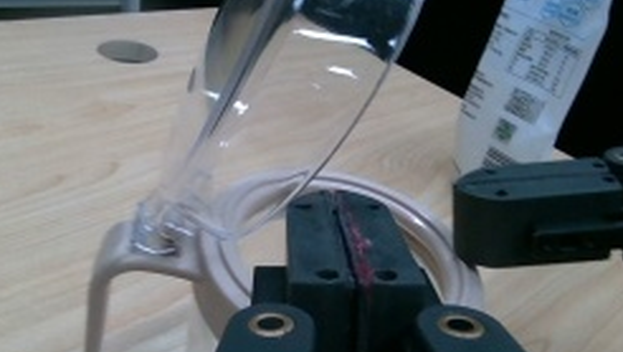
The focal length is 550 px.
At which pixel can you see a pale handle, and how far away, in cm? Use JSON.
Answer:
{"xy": [102, 295], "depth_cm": 14.5}

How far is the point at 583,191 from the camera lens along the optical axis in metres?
0.140

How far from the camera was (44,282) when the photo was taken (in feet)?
0.767

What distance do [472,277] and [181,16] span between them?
480mm

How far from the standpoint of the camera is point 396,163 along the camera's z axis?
399 mm

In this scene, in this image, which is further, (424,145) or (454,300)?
(424,145)

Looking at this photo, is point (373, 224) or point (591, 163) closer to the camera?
point (373, 224)

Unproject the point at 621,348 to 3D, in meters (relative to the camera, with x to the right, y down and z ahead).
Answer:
(0.158, 0.088, 0.284)

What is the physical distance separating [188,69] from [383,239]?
394 mm

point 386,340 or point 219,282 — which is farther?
point 219,282

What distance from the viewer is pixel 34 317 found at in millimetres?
217

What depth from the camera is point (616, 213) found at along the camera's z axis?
141 mm

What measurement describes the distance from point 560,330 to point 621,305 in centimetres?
5.6

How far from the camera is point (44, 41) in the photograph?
43.9cm

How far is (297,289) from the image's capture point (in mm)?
80

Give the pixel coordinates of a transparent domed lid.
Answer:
(300,56)

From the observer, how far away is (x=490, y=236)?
14.5 centimetres

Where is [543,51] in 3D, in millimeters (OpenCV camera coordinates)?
(129, -69, 318)

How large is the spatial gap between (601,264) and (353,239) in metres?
0.310
